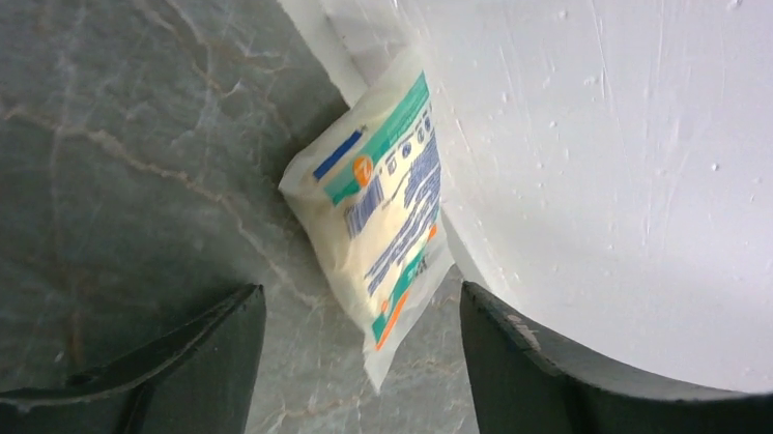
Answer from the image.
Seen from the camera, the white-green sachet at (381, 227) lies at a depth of 162mm.
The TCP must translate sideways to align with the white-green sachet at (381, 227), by 8mm to the right.
